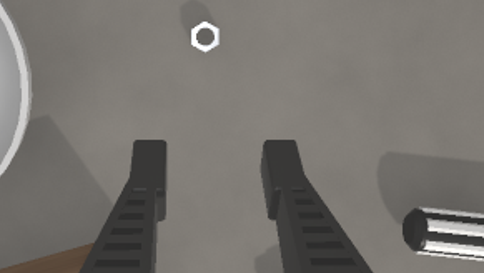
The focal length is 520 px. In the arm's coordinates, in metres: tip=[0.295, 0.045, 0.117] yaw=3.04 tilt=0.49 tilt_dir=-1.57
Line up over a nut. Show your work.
Nut: at (205, 47)
Where the gripper would land: (213, 102)
Offset right in the picture: about -0.004 m
Offset up in the picture: about 0.028 m
Picture right, in the arm's axes = (cos(yaw), sin(yaw)) = (cos(3.04), sin(3.04)) = (-0.995, 0.101)
Picture up, in the arm's axes = (-sin(yaw), cos(yaw)) = (-0.101, -0.995)
Move = offset right * picture right + offset up * picture up = -0.004 * (-0.995, 0.101) + 0.028 * (-0.101, -0.995) = (0.001, -0.028) m
Target = tip + move = (0.295, 0.045) + (0.001, -0.028) = (0.296, 0.017) m
Length of the move = sqrt(0.001^2 + (-0.028)^2) = 0.028 m
Lined up already (within 0.02 m)? 0.028 >= 0.02, so no
